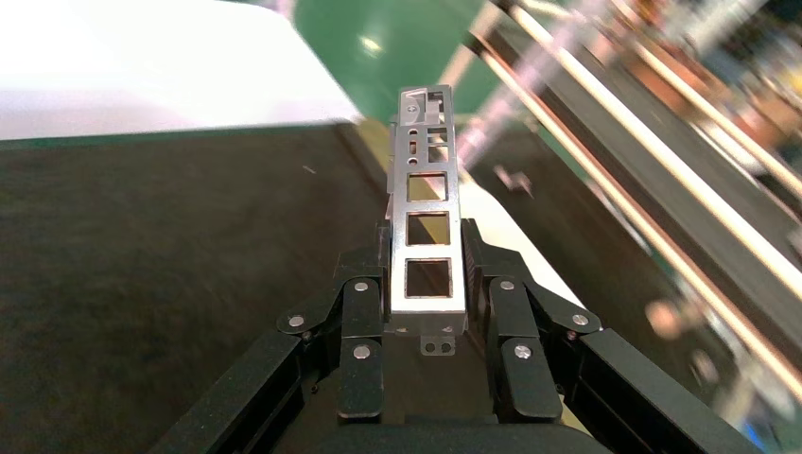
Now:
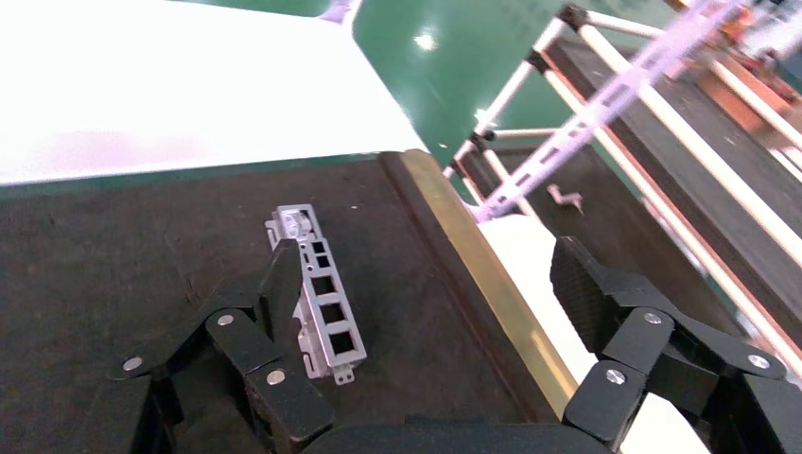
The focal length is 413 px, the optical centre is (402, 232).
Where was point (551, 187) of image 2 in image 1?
[498, 168]
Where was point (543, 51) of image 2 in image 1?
[479, 35]
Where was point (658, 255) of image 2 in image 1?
[604, 230]
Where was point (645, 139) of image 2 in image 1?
[582, 116]
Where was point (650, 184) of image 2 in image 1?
[589, 157]
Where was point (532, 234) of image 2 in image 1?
[483, 198]
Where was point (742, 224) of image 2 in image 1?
[672, 188]
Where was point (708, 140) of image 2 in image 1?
[638, 117]
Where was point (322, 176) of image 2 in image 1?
[276, 142]
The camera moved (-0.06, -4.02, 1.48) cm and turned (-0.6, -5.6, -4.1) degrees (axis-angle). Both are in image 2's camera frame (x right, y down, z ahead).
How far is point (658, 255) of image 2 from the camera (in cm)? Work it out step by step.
In image 1: (604, 230)
Lens distortion: small
With the camera's turn undone = (604, 230) rotated by (0.6, 5.6, 4.1) degrees = (656, 242)
Parallax in y = 242 - 255 = -13 px
Pixels from centre = 242 - 232 = 10 px
Depth = (focal length × move down - pixels from centre × move ahead) / parallax = (413 × (-4.02) - 10 × 1.48) / (-13) = (-1660.26 - 14.8) / (-13) = -1675.06 / (-13) = 128.9 cm
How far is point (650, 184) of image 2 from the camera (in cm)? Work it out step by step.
In image 1: (589, 157)
Lens distortion: small
With the camera's turn undone = (589, 157) rotated by (0.6, 5.6, 4.1) degrees = (646, 164)
Parallax in y = 164 - 184 = -20 px
Pixels from centre = 164 - 232 = -68 px
Depth = (focal length × move down - pixels from centre × move ahead) / parallax = (413 × (-4.02) - (-68) × 1.48) / (-20) = (-1660.26 - (-100.64)) / (-20) = -1559.62 / (-20) = 78.0 cm
